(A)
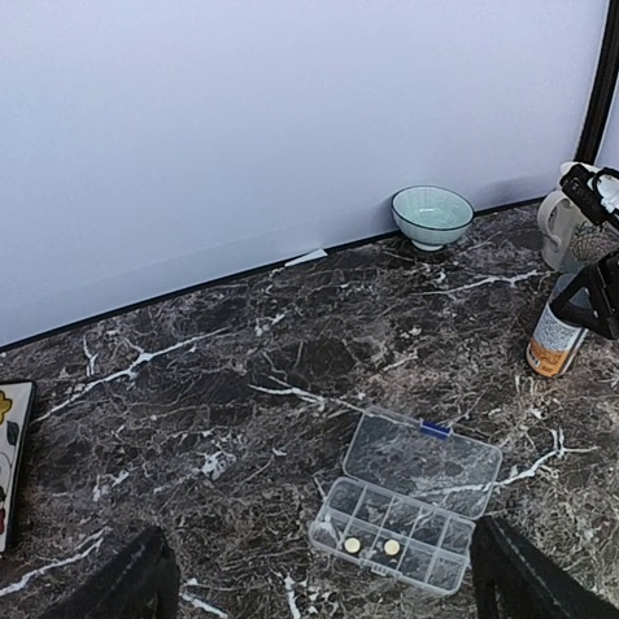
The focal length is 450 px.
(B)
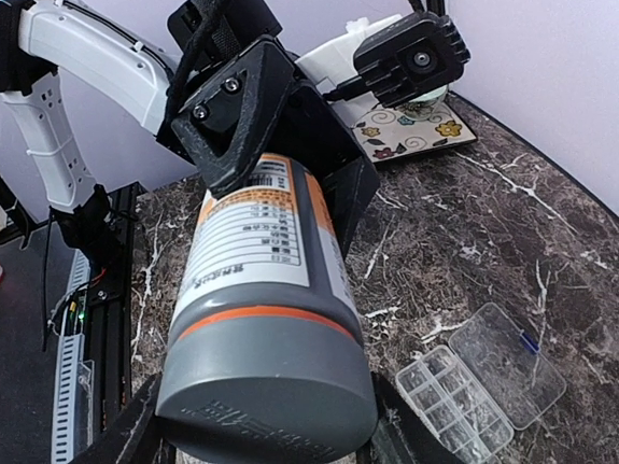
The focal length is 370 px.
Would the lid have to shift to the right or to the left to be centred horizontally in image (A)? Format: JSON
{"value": "left"}
